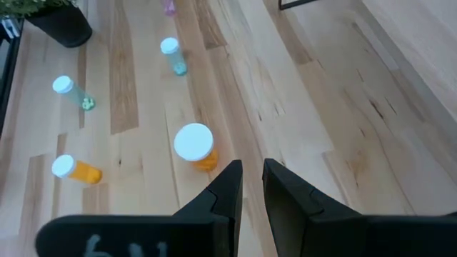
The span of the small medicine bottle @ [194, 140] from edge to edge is 4.2 centimeters.
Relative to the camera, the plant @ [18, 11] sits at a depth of 32.4 centimeters.
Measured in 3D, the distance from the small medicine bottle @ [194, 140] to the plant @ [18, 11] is 32.1 centimeters.
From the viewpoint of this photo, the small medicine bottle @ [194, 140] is 26.3 centimeters away.
